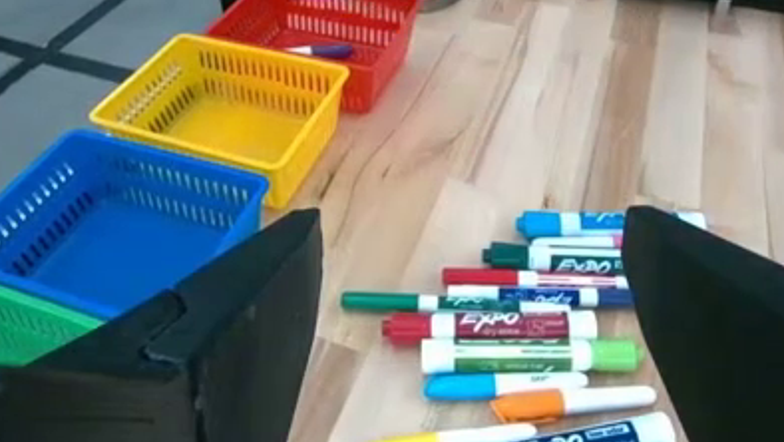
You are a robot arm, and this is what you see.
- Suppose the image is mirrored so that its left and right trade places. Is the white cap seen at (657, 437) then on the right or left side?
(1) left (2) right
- (1)
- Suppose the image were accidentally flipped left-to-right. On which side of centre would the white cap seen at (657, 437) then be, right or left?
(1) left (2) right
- (1)
